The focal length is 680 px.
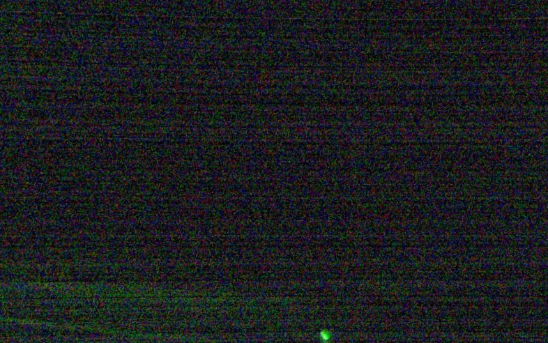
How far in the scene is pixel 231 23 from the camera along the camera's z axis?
301cm

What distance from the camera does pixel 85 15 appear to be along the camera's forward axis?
3.75m

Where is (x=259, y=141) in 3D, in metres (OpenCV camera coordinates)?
(-0.05, -0.12, 2.97)

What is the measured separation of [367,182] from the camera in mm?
2513

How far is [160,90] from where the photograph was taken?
3.34 metres

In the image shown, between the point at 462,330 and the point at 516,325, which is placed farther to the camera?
the point at 462,330

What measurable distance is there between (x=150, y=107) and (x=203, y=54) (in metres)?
0.47

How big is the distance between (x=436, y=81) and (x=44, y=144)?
2469mm

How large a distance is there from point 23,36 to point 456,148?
2744mm

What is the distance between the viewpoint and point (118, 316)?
3409 mm

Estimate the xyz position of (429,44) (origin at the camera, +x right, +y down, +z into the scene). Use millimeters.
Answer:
(542, -424, 2352)

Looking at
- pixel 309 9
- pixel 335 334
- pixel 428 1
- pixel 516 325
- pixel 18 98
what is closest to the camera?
pixel 516 325

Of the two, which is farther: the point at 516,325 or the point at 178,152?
the point at 178,152

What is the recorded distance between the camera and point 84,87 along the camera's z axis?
3.72 meters

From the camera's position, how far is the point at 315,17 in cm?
271

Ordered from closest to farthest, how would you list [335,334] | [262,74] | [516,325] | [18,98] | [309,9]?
1. [516,325]
2. [335,334]
3. [309,9]
4. [262,74]
5. [18,98]

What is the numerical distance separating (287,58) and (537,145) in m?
1.21

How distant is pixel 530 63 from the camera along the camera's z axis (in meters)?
2.07

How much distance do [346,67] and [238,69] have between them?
0.70 metres

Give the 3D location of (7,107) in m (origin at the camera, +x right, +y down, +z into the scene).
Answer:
(-1.44, -0.33, 4.18)

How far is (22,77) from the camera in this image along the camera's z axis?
13.4 feet

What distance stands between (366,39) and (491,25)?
49 cm

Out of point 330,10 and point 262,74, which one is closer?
point 330,10
